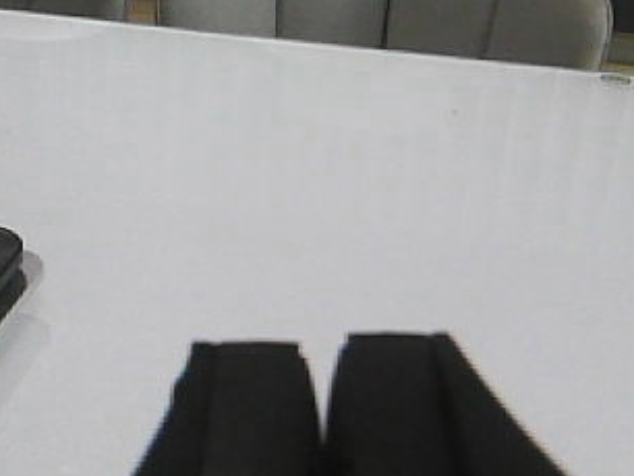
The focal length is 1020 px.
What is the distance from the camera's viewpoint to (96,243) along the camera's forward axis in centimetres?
54.4

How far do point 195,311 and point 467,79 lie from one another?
1.364 feet

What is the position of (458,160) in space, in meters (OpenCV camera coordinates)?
(0.095, -0.052, 0.683)

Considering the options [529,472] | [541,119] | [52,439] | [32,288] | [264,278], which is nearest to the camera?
[529,472]

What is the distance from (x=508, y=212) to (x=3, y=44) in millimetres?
444

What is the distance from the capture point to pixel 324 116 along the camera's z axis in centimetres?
73.2

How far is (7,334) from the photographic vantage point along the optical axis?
46.3 centimetres

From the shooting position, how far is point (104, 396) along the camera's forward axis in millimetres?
429

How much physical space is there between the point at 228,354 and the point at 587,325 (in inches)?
16.96

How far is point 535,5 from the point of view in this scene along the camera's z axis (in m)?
1.064

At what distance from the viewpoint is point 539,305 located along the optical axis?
0.529 metres

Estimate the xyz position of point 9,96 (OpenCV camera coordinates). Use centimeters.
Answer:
(-21.9, -10.1, 71.8)

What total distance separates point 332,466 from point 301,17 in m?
1.112

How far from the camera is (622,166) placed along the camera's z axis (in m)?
0.695

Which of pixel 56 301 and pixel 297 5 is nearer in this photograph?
pixel 56 301

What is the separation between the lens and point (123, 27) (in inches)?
34.69

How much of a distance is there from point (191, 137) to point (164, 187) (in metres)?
0.079

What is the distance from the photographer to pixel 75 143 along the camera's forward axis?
2.150ft

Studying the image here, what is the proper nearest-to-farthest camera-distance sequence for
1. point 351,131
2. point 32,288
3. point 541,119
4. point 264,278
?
point 32,288 → point 264,278 → point 351,131 → point 541,119

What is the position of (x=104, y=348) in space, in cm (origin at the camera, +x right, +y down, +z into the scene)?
(-9.4, 4.9, 45.9)

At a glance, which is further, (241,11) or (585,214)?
(241,11)

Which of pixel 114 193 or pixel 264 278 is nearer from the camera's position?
pixel 264 278

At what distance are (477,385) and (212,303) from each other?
410mm
